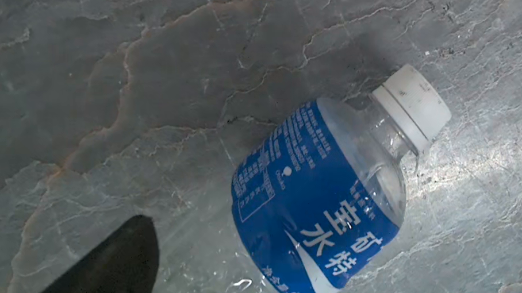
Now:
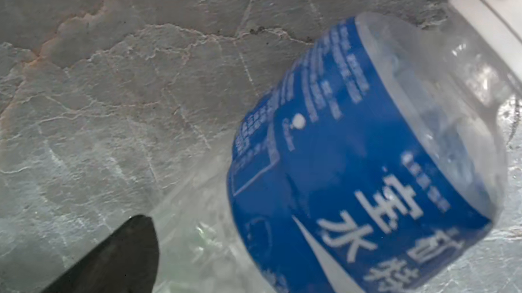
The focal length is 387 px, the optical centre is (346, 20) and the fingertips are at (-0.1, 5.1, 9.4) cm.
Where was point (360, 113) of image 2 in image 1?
[326, 164]
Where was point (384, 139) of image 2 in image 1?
[340, 178]
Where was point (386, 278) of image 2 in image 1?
[338, 265]
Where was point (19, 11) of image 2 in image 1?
[49, 133]
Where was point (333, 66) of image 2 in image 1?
[307, 136]
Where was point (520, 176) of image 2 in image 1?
[427, 195]
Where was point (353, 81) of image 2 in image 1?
[321, 145]
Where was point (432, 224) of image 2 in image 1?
[365, 228]
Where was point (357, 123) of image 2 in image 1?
[323, 170]
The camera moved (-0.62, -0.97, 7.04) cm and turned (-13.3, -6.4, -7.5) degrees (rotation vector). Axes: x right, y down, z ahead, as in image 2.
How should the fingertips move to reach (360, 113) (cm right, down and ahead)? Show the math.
Same point in image 1: (326, 164)
Lens distortion: small, but non-square pixels can throw off triangulation
Depth ≈ 8.6 cm
Right of the camera ≈ 0.3 cm
Down from the camera ≈ 1.9 cm
From the fingertips = (right, down, depth) - fingertips = (0.3, 1.9, 8.6) - (-0.1, 5.1, 9.4) = (0.4, -3.2, -0.8) cm
Between the fingers? no
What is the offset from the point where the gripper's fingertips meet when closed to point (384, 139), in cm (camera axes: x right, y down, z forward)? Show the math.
Same point in image 1: (340, 178)
Lens distortion: small, but non-square pixels can throw off triangulation
Depth ≈ 8.2 cm
Right of the camera ≈ 0.8 cm
Down from the camera ≈ 2.3 cm
From the fingertips = (right, down, depth) - fingertips = (0.8, 2.3, 8.2) - (-0.1, 5.1, 9.4) = (0.9, -2.8, -1.2) cm
Between the fingers? no
